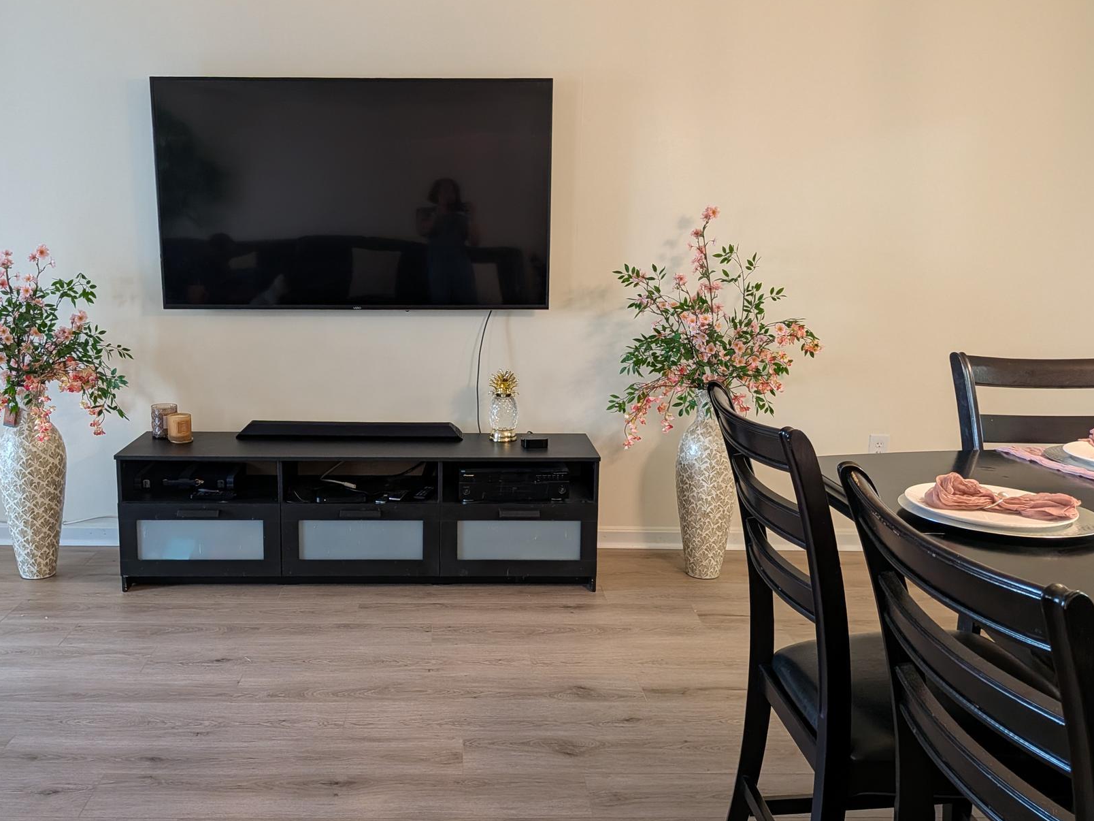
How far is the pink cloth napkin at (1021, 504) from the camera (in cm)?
163.0
